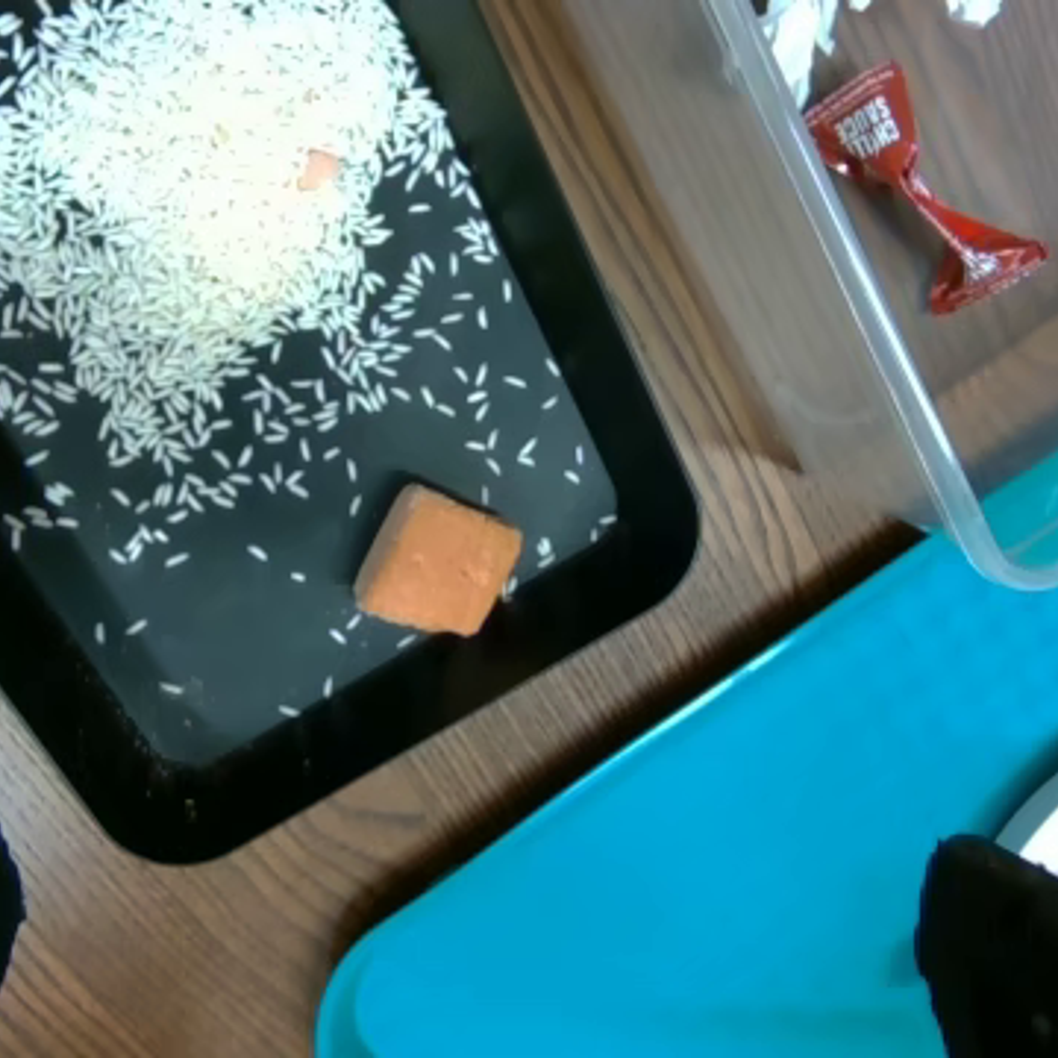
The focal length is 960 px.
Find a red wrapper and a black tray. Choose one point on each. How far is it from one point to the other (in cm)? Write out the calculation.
Red wrapper: at (862, 121), depth ~ 27.8 cm
Black tray: at (210, 718), depth ~ 29.3 cm
Offset across the image ~ 26.3 cm
Depth offset = 29.3 - 27.8 = 1.5 cm
Straight-line distance = sqrt(offset across the image**2 + depth offset**2) = sqrt(26.3**2 + 1.5**2) = 26.3 cm
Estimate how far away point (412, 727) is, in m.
0.27
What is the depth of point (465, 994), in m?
0.34
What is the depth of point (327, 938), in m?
0.32
